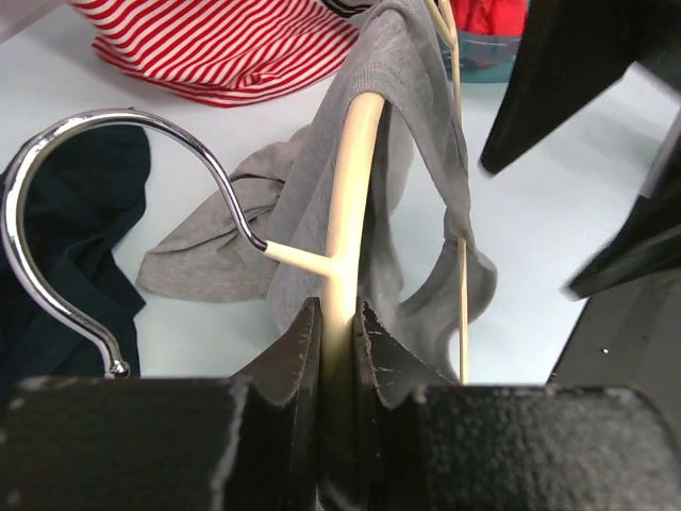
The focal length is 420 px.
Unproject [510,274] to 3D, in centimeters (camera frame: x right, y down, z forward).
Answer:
(16.2, 1.5, 40.5)

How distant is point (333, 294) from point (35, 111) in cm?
49.7

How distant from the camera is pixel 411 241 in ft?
1.353

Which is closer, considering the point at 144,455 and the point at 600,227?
the point at 144,455

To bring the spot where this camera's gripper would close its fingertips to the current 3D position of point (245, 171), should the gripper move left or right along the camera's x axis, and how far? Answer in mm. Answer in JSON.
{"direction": "left", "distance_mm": 88}

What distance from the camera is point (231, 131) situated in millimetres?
453

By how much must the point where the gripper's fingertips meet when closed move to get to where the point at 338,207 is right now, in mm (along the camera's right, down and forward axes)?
(0, -34, -15)

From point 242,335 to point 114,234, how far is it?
15.5 centimetres

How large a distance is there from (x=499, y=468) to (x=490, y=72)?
0.517 meters

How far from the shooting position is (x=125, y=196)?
0.402 metres

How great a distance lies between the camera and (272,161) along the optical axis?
0.371 metres

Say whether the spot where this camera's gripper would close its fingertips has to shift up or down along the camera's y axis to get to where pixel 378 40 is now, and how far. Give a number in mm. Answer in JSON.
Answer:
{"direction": "up", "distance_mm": 103}

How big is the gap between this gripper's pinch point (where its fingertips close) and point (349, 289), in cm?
2.3

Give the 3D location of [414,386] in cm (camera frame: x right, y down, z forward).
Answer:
(1.3, 2.3, 7.4)

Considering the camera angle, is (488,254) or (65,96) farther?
(65,96)

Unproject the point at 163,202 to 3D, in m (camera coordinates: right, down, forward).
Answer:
(-0.182, -0.056, 0.415)

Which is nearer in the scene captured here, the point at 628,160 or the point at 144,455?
the point at 144,455

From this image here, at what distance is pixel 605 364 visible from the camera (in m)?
0.374

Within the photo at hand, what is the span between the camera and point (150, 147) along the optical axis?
440 mm

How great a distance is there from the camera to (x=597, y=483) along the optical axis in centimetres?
3.0

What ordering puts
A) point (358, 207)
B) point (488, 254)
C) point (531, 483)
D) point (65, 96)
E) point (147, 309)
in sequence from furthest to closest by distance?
1. point (65, 96)
2. point (488, 254)
3. point (147, 309)
4. point (358, 207)
5. point (531, 483)

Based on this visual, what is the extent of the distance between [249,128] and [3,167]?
251 millimetres

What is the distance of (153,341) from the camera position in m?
0.362

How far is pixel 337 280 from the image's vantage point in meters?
0.127

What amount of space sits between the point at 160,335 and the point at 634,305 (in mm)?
444

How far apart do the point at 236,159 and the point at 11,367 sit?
26.6 centimetres

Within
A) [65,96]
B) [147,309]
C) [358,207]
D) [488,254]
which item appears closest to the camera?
[358,207]
